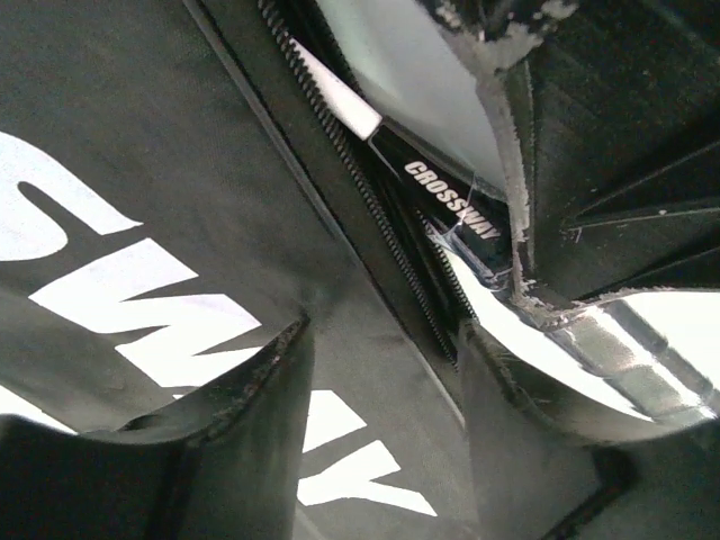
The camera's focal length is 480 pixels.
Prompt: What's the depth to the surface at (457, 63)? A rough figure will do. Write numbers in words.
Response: eleven centimetres

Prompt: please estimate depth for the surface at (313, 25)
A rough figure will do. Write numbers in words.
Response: ten centimetres

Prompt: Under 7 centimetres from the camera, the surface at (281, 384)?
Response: no

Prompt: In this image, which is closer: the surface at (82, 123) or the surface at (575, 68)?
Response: the surface at (575, 68)

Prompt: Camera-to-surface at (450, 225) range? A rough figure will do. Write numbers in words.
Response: twelve centimetres

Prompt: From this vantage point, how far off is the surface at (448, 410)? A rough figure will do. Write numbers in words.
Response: sixteen centimetres

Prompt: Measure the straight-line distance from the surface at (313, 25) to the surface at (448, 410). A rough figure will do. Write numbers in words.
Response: twelve centimetres

